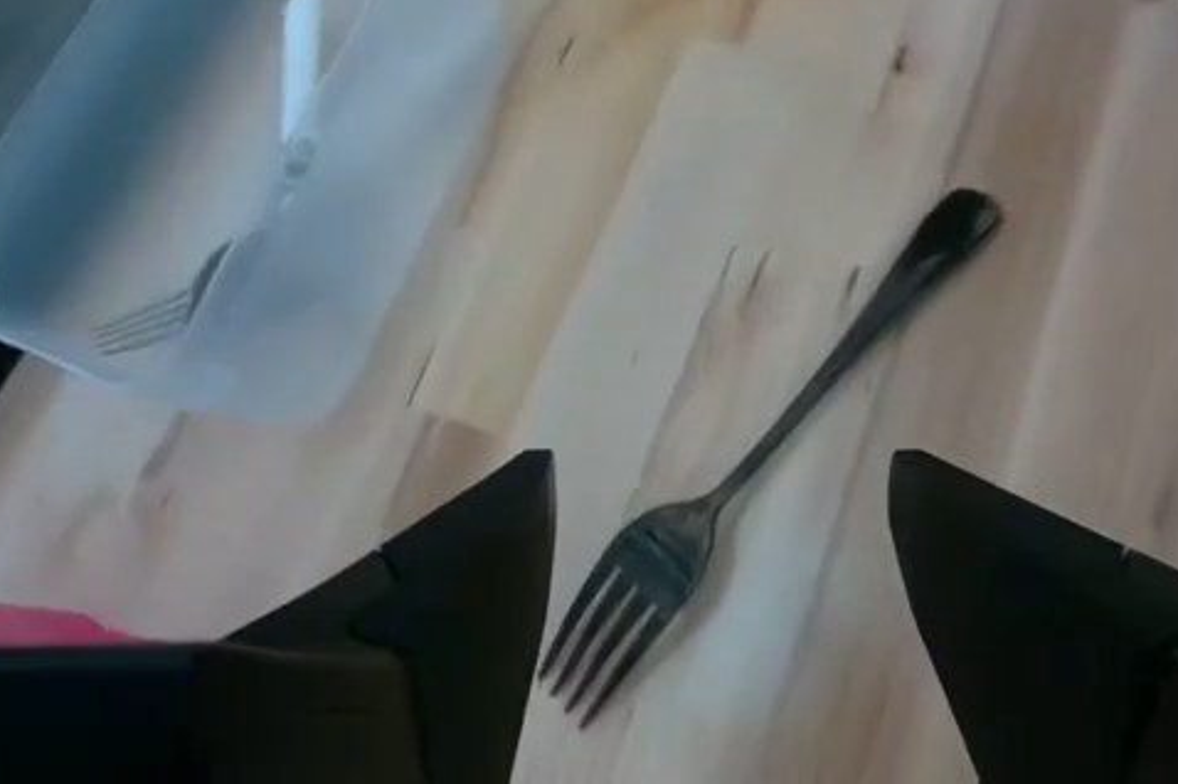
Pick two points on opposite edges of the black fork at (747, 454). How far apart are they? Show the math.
Actual span ≈ 17.2 cm
Edge pixels: (553, 691), (966, 188)
Apparent span = √((966 − 553)² + (691 − 188)²) = 651 px
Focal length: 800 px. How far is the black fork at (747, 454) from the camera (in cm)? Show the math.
Distance = focal length × actual span ÷ apparent span = 800 × 17.2 ÷ 651 = 21.1 cm
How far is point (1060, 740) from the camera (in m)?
0.069
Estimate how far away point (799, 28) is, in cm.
25.7
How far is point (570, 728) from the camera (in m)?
0.199
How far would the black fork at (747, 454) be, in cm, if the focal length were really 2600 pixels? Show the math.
Distance = focal length × actual span ÷ apparent span = 2600 × 17.2 ÷ 651 = 68.7 cm
